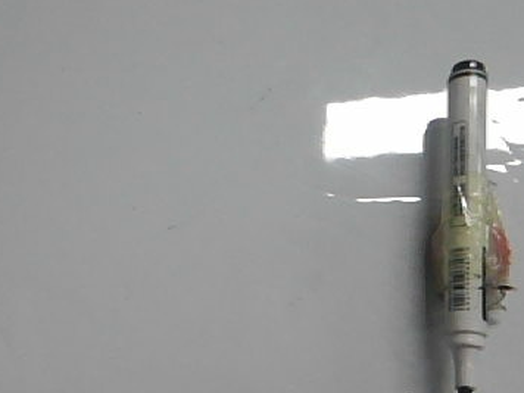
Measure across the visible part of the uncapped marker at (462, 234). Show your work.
True size ≈ 1.4 cm
Endpoints: (446, 234), (487, 234)
Apparent size = 487 - 446 = 41 px
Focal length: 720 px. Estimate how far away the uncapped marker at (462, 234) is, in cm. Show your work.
Depth = focal length · true size / apparent size = 720 · 1.4 / 41 = 24.6 cm
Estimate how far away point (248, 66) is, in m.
0.31
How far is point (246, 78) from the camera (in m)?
0.31
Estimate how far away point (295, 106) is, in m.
0.31
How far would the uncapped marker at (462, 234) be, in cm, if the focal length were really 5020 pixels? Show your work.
Depth = focal length · true size / apparent size = 5020 · 1.4 / 41 = 171.4 cm
